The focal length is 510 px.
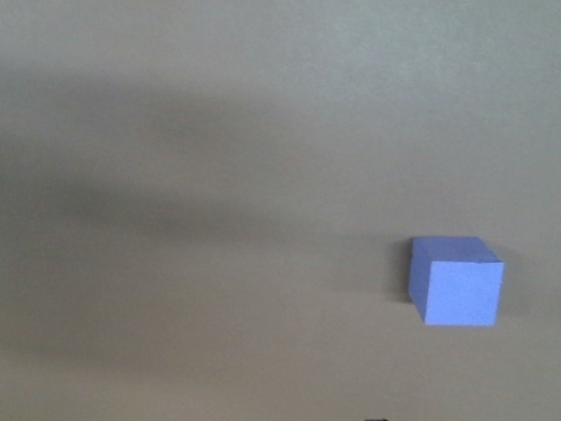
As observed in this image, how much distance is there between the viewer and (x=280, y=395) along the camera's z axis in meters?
0.52

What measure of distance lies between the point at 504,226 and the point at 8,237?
470 mm

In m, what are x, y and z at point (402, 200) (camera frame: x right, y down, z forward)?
(0.109, -0.008, 0.467)

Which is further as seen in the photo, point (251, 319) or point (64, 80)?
point (251, 319)

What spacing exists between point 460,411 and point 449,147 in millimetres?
277

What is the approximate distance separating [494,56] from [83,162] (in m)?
0.37

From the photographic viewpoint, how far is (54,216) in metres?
0.47

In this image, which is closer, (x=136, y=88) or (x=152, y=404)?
(x=136, y=88)

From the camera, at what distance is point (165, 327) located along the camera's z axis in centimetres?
50.2

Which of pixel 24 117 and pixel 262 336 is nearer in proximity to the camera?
pixel 24 117

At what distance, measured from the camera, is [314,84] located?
1.445 feet

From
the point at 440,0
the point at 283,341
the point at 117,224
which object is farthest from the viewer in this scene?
the point at 283,341

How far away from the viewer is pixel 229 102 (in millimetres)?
444

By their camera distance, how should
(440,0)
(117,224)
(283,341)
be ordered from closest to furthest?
(440,0), (117,224), (283,341)

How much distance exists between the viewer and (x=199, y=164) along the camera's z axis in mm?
459

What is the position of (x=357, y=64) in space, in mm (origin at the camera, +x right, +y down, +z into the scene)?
(64, -121, 436)

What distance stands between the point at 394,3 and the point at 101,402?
0.48 meters

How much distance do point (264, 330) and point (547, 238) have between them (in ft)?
0.91

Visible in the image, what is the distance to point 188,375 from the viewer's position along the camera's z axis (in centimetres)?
51.7

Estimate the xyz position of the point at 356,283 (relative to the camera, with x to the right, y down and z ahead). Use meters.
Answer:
(0.072, 0.070, 0.488)

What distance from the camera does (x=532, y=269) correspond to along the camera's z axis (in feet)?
1.59

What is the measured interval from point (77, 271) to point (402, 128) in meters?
0.33

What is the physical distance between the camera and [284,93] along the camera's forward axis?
442mm
